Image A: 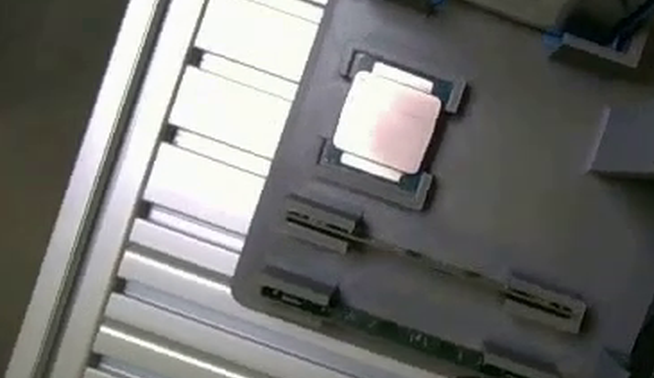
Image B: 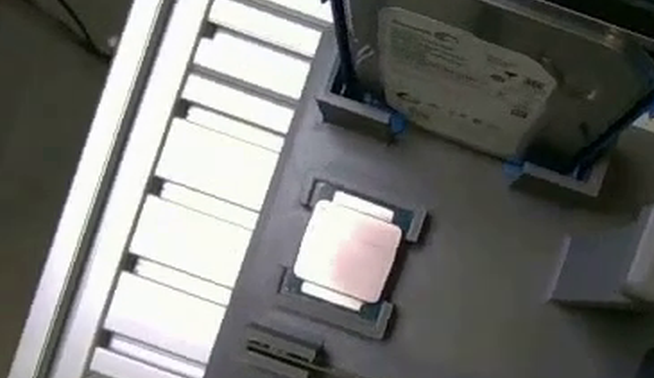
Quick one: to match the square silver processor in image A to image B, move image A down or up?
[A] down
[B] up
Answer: A
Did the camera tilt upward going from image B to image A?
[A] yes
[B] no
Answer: B
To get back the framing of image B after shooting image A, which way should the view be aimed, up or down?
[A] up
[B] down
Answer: A
